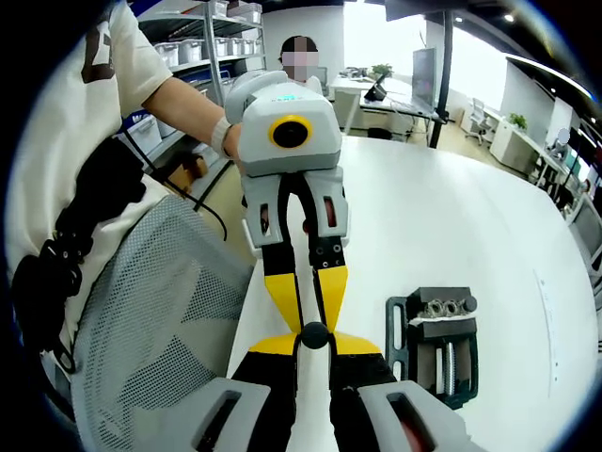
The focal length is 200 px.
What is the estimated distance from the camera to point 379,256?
0.934 ft

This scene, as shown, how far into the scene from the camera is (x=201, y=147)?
152.5 centimetres

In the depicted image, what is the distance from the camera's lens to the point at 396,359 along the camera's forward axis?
0.187 meters

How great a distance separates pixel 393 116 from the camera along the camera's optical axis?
7.625 feet

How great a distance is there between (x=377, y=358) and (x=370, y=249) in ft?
0.755

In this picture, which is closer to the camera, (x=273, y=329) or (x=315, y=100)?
(x=315, y=100)

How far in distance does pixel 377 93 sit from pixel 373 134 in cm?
143.6

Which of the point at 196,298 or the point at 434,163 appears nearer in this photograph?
the point at 196,298

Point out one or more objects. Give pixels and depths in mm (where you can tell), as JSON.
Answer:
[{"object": "stopper", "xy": [314, 333], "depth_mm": 119}, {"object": "grey mesh chair", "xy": [160, 319]}]

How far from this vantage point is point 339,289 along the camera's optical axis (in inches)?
5.30

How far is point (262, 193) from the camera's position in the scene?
150mm

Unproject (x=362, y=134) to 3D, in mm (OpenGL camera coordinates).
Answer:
(708, 1456, -2391)

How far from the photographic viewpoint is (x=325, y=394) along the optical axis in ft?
0.570

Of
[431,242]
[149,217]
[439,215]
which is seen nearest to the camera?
[149,217]

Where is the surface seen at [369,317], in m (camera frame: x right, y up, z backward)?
(0.073, -0.096, -0.229)

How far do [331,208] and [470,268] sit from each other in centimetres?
28.3

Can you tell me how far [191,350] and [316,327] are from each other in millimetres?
203

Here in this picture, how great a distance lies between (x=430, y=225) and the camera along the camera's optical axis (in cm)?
31.8
